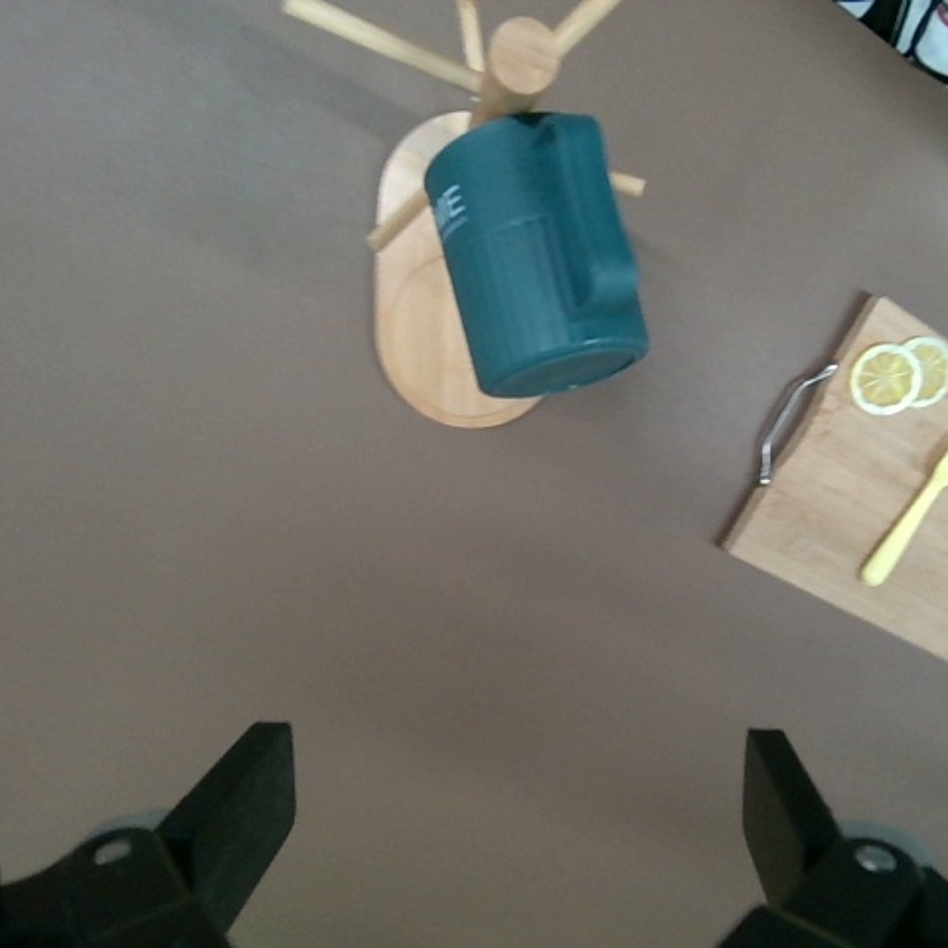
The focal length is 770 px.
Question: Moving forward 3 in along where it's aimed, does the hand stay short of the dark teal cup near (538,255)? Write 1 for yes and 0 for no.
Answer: 1

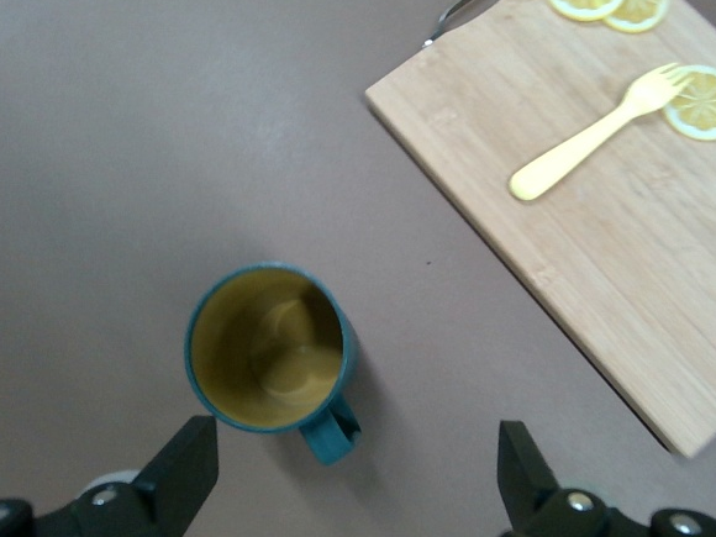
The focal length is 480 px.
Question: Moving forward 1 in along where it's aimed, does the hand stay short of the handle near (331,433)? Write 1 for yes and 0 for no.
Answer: 1

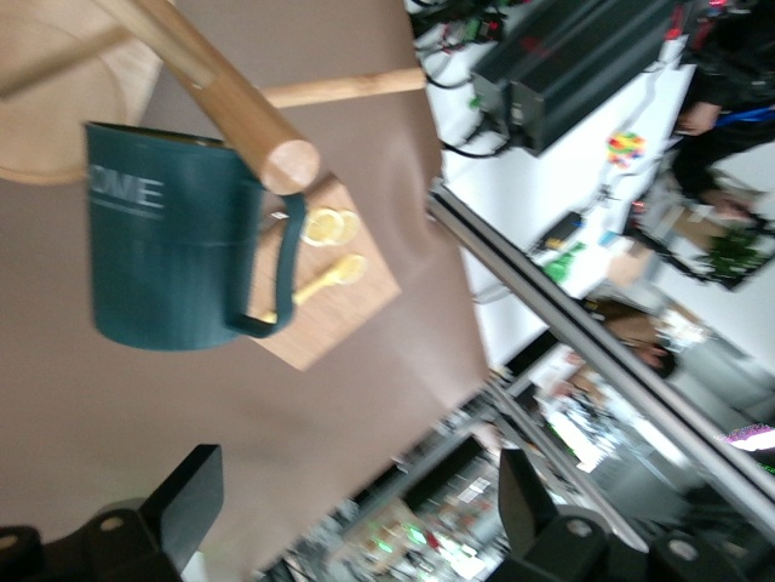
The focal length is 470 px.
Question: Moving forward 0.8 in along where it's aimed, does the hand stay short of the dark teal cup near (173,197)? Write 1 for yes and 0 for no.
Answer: 1

